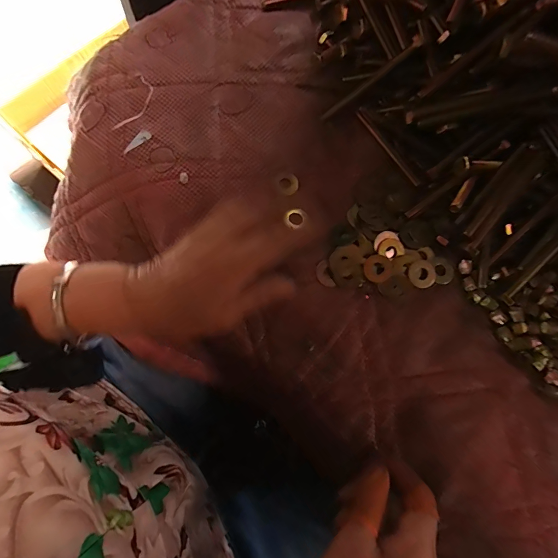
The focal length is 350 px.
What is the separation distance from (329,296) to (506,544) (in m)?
0.222

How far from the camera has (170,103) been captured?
331 mm

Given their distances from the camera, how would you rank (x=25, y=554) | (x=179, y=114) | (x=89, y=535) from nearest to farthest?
(x=25, y=554), (x=89, y=535), (x=179, y=114)

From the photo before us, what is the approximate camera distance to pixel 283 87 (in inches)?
13.82

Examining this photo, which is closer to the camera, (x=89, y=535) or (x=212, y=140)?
(x=89, y=535)

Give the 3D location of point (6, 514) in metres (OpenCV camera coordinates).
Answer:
(-0.133, 0.115, 0.170)

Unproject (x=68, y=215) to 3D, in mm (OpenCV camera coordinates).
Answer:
(-228, -69, 375)

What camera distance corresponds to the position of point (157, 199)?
310 millimetres

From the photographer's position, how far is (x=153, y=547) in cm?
23.3

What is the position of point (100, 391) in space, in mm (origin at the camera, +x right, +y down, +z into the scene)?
(-173, 109, 338)

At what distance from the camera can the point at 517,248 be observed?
0.312 metres

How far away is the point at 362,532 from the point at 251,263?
191mm

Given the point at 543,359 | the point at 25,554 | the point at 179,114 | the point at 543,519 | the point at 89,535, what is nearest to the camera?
the point at 25,554

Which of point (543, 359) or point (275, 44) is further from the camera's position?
point (275, 44)

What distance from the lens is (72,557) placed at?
0.177 m

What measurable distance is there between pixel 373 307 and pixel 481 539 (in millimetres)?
187

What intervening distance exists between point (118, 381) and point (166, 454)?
3.72 inches

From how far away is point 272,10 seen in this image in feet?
1.222

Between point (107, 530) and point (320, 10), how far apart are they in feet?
1.610

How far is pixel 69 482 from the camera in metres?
0.202

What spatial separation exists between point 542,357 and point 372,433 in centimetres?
15.7

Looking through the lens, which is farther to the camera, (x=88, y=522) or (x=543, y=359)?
(x=543, y=359)

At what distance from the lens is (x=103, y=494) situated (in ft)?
0.723
